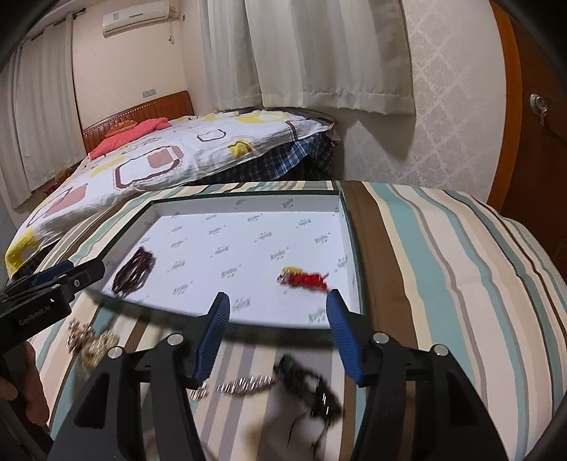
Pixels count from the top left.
What's the camera's distance to the surface at x=348, y=423 (m)? No need to be exact. Tell me briefly.
Answer: The distance from the camera to the surface at x=348, y=423 is 0.11 m.
What's the camera's distance to the surface at x=363, y=222 (m)? No need to be exact. Tell me briefly.
Answer: The distance from the camera to the surface at x=363, y=222 is 0.29 m.
What's the camera's distance to the surface at x=454, y=220 (m)? No need to be exact. Tell me briefly.
Answer: The distance from the camera to the surface at x=454, y=220 is 0.27 m.
What's the camera's distance to the surface at x=249, y=251 (m)? No need to be exact. Tell me briefly.
Answer: The distance from the camera to the surface at x=249, y=251 is 0.27 m.
What's the camera's distance to the surface at x=171, y=229 (m)? No need to be exact. Tell me briefly.
Answer: The distance from the camera to the surface at x=171, y=229 is 0.33 m.
What's the camera's distance to the surface at x=269, y=116 (m)? No need to be exact. Tell me briefly.
Answer: The distance from the camera to the surface at x=269, y=116 is 0.91 m.
